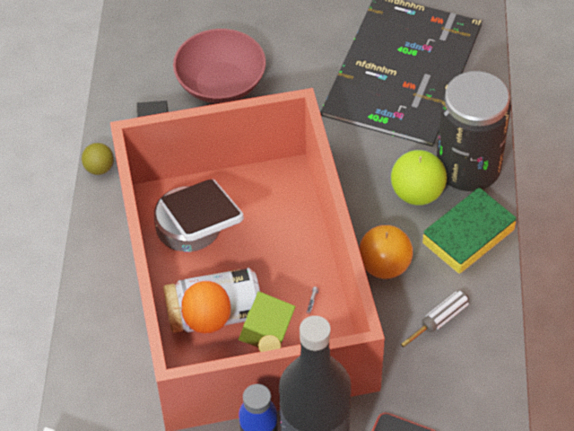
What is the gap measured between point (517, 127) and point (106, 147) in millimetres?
1074

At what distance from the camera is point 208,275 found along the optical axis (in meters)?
1.906

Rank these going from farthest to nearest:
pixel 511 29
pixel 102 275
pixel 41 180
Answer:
1. pixel 511 29
2. pixel 41 180
3. pixel 102 275

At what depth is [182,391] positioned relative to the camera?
1.714m

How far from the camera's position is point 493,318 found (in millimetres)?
1865

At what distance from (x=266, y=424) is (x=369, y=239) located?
0.304 m

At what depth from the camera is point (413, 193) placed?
1.926 m

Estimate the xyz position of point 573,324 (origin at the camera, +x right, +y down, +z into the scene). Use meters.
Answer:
(0.486, 0.185, 2.571)

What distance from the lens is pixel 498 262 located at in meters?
1.913

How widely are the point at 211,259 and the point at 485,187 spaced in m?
0.370

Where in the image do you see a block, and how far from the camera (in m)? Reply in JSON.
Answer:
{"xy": [266, 320], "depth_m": 1.765}

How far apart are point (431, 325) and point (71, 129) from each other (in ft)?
3.913

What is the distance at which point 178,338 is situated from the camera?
1.853m

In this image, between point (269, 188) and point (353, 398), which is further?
point (269, 188)

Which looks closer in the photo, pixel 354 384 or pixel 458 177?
pixel 354 384

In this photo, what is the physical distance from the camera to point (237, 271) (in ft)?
6.038

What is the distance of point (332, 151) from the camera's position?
2022 millimetres

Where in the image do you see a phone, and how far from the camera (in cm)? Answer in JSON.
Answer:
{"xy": [201, 209], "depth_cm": 185.1}

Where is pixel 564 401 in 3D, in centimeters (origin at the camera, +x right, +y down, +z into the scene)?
(45.5, 30.5, 248.5)
